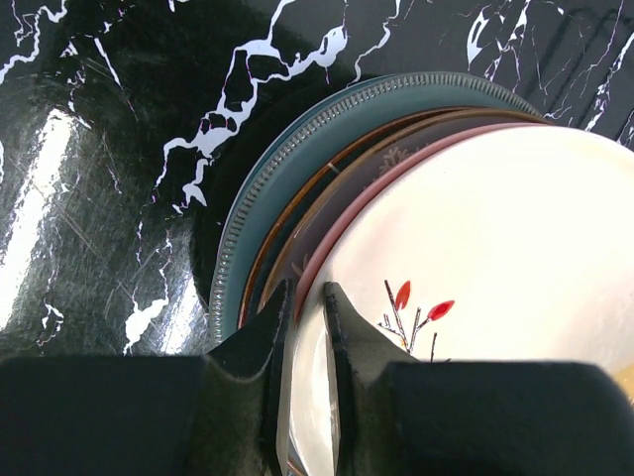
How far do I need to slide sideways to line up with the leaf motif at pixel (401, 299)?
right by 3.7 centimeters
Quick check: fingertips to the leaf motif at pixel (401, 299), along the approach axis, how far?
0.6 centimeters
